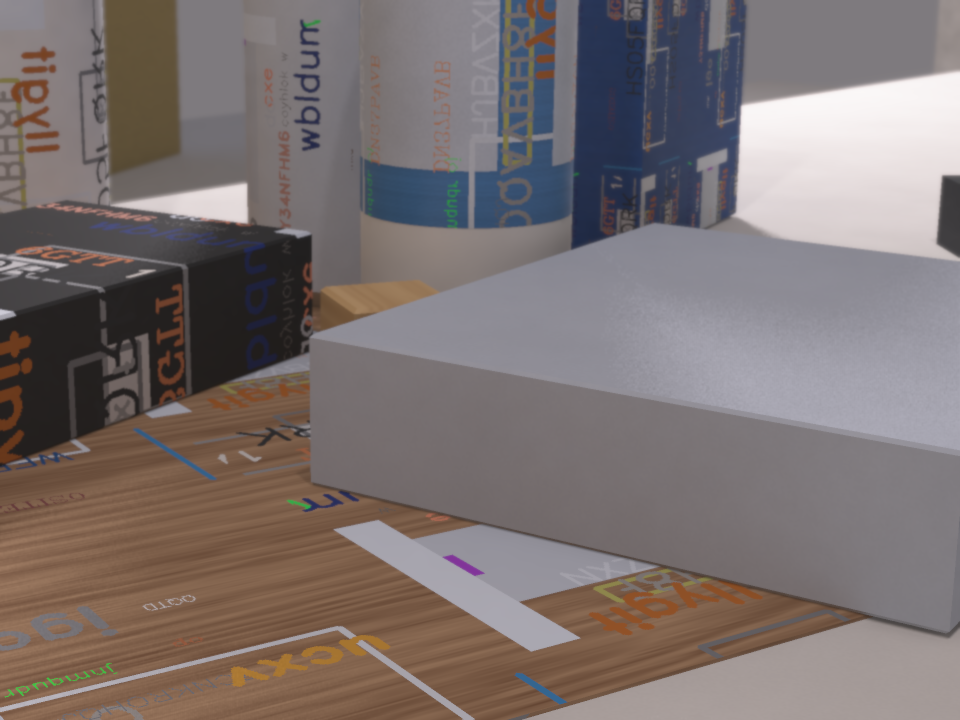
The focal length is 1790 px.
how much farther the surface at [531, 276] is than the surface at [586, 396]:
0.094 m
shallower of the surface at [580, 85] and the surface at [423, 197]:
The surface at [423, 197]
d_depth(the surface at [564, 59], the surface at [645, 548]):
0.129 m
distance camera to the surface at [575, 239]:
0.648 m
